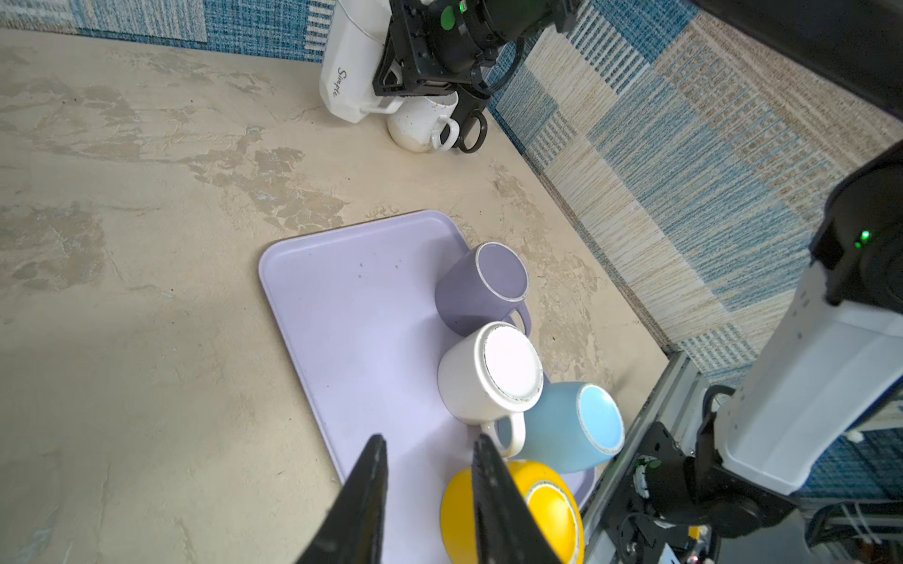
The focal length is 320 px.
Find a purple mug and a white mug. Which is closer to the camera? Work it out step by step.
Purple mug: pixel (481, 290), depth ≈ 33.4 cm
White mug: pixel (490, 369), depth ≈ 29.0 cm
Depths: 29.0 < 33.4
Closer to the camera: white mug
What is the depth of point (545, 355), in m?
0.446
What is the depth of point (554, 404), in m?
0.303
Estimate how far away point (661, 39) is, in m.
0.517
